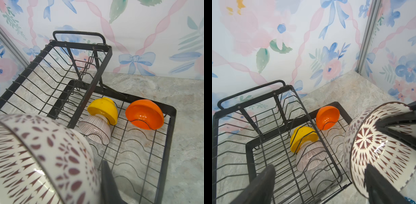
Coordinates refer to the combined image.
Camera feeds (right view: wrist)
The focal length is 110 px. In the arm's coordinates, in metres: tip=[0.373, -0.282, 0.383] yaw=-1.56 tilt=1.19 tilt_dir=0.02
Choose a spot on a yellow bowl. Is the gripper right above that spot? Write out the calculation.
Yellow bowl: at (302, 137)
Spot straight below the gripper: (322, 201)
Offset right in the picture ≈ -0.061 m
Offset up in the picture ≈ 0.153 m
Picture right, in the arm's axes = (cos(yaw), sin(yaw)) = (cos(-1.56), sin(-1.56)) = (0.011, -1.000)
Picture up, in the arm's axes = (-sin(yaw), cos(yaw)) = (1.000, 0.011)
Move = offset right · picture right + offset up · picture up = -0.061 · (0.011, -1.000) + 0.153 · (1.000, 0.011) = (0.152, 0.063) m
Target = tip + move = (0.373, -0.282) + (0.152, 0.063) = (0.525, -0.219) m
Length of the move = √(0.152² + 0.063²) = 0.165 m
Lined up (within 0.02 m)? 0.165 ≥ 0.02, so no
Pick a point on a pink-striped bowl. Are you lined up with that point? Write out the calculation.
Pink-striped bowl: at (311, 157)
Spot straight below the gripper: (322, 201)
Offset right in the picture ≈ -0.037 m
Offset up in the picture ≈ 0.121 m
Picture right, in the arm's axes = (cos(yaw), sin(yaw)) = (cos(-1.56), sin(-1.56)) = (0.011, -1.000)
Picture up, in the arm's axes = (-sin(yaw), cos(yaw)) = (1.000, 0.011)
Move = offset right · picture right + offset up · picture up = -0.037 · (0.011, -1.000) + 0.121 · (1.000, 0.011) = (0.121, 0.038) m
Target = tip + move = (0.373, -0.282) + (0.121, 0.038) = (0.494, -0.244) m
Length of the move = √(0.121² + 0.038²) = 0.127 m
Lined up (within 0.02 m)? 0.127 ≥ 0.02, so no
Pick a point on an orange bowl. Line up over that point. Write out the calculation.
Orange bowl: at (327, 117)
Spot straight below the gripper: (322, 201)
Offset right in the picture ≈ 0.031 m
Offset up in the picture ≈ 0.271 m
Picture right, in the arm's axes = (cos(yaw), sin(yaw)) = (cos(-1.56), sin(-1.56)) = (0.011, -1.000)
Picture up, in the arm's axes = (-sin(yaw), cos(yaw)) = (1.000, 0.011)
Move = offset right · picture right + offset up · picture up = 0.031 · (0.011, -1.000) + 0.271 · (1.000, 0.011) = (0.271, -0.028) m
Target = tip + move = (0.373, -0.282) + (0.271, -0.028) = (0.644, -0.310) m
Length of the move = √(0.271² + (-0.028)²) = 0.272 m
Lined up already (within 0.02 m)? 0.272 ≥ 0.02, so no
